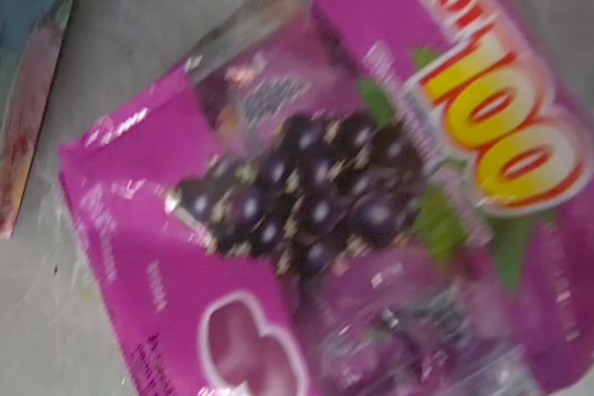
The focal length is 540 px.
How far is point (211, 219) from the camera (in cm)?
17.1
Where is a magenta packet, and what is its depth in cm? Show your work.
Location: (367, 243)
Endpoints: (120, 344), (563, 88)
Size in the image = sqrt((563 - 120)^2 + (344 - 88)^2) = 512 px
Physical size ≈ 14.9 cm
Depth = focal length * physical size / size in the image = 540 * 14.9 / 512 = 15.7 cm
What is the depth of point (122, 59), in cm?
26.5
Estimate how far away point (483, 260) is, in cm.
14.0
